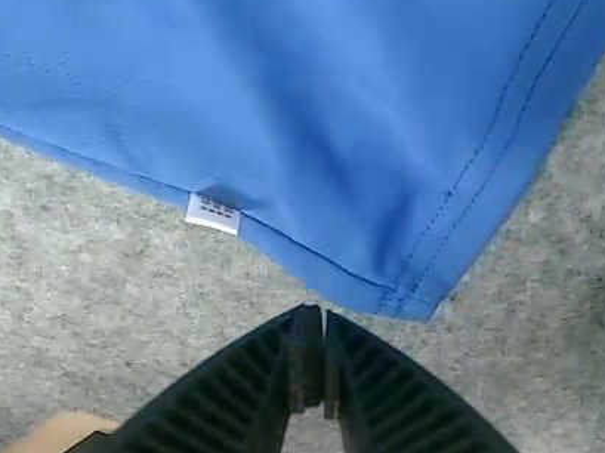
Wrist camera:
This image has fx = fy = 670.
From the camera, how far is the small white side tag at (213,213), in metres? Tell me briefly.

About 0.207 m.

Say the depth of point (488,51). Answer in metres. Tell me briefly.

Estimated at 0.169 m.

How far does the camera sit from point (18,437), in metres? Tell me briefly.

0.274 m or so.

